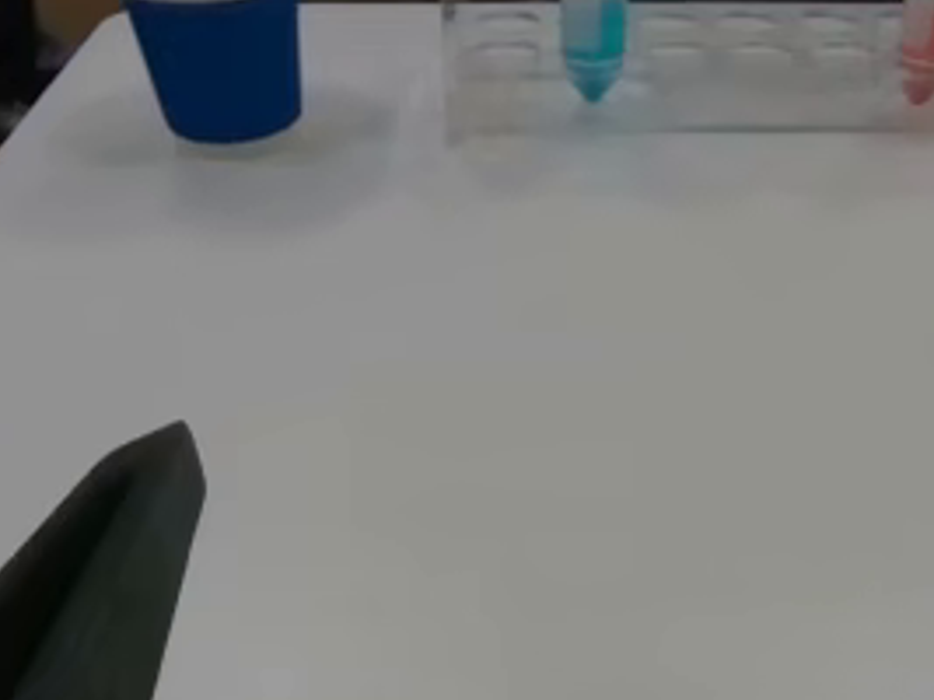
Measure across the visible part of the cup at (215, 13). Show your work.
True size ≈ 6.3 cm
Opposite edges: (129, 16), (294, 12)
Apparent size = √((294 - 129)² + (16 - 12)²) = 165 px
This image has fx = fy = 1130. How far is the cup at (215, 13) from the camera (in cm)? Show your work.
Distance from the camera = focal length × true size / apparent size = 1130 × 6.3 / 165 = 43.1 cm
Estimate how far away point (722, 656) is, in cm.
28.2
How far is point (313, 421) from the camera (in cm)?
34.9
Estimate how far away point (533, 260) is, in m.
0.419
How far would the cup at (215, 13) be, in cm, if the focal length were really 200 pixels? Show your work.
Distance from the camera = focal length × true size / apparent size = 200 × 6.3 / 165 = 7.6 cm
